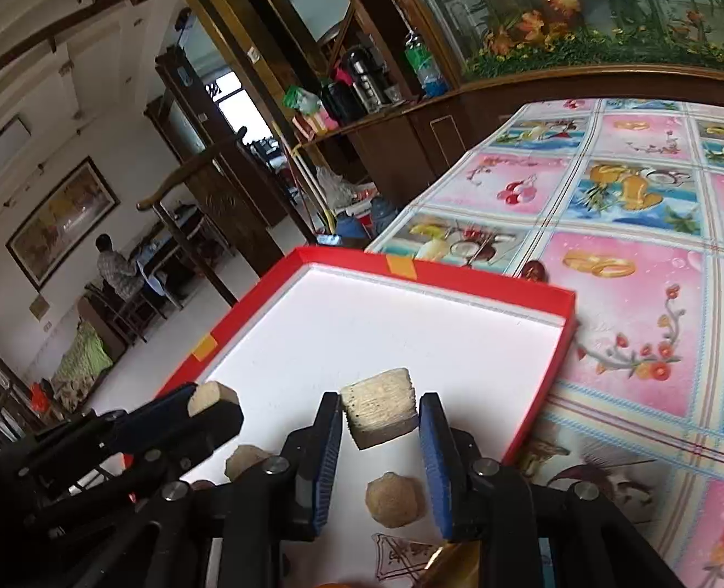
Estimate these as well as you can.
How far does the point at <278, 81> lie from the point of view of this shot, in inches? Leave out the unit.
66.9

For this image, determine the depth of the point at <460, 413>. Use inches. Leave out the unit.
6.2

Can you tell how far the beige cut chunk seen at <379, 406> is from the camera, in inches? Leave out the unit.
4.4

